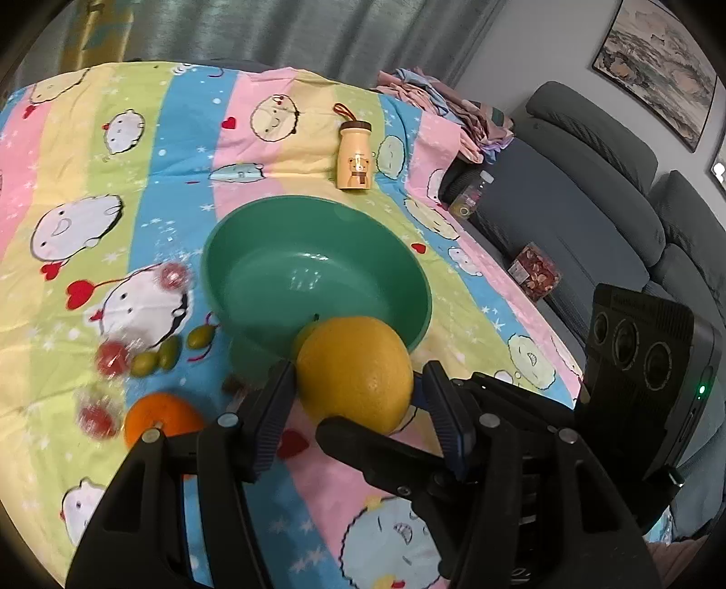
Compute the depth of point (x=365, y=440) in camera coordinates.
86 millimetres.
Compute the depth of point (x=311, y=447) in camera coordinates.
194 millimetres.
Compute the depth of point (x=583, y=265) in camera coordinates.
570 millimetres.
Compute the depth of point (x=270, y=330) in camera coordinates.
255 millimetres.
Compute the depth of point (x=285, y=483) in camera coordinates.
165 millimetres.
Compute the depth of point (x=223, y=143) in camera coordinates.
379 millimetres.
